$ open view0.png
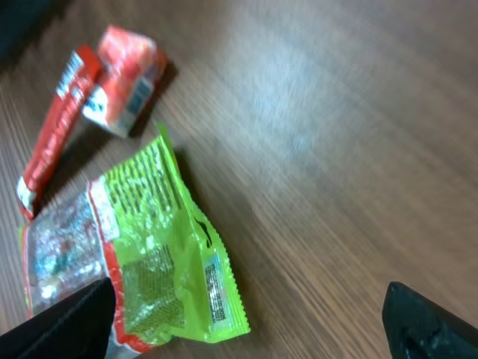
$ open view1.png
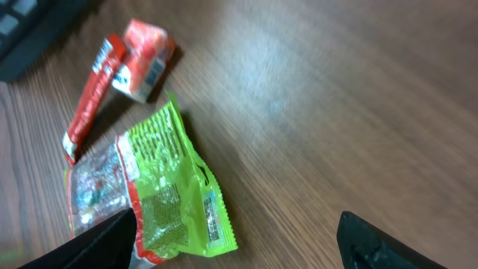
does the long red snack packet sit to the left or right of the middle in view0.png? left
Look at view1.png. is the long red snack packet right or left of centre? left
